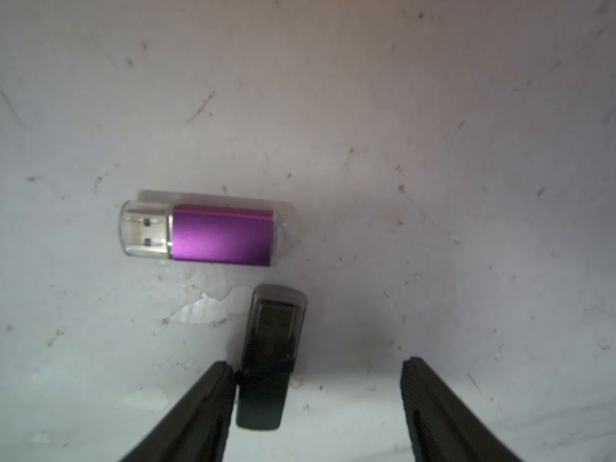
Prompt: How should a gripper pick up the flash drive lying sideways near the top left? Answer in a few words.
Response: Grip gently across its narrow sides

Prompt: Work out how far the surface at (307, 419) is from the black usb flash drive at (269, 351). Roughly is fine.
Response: About 43 mm, straight-line.

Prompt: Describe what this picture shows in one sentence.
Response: Two USB flash drives, one purple and one dark, lie on a scuffed white surface, with two black gripper fingers reaching in from the bottom edge.

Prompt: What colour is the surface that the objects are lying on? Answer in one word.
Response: White

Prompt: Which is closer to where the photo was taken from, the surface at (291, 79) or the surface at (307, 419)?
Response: The surface at (291, 79) is nearer the lens.

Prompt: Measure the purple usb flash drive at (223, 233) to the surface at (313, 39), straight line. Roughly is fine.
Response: Roughly 62 mm in a straight line.

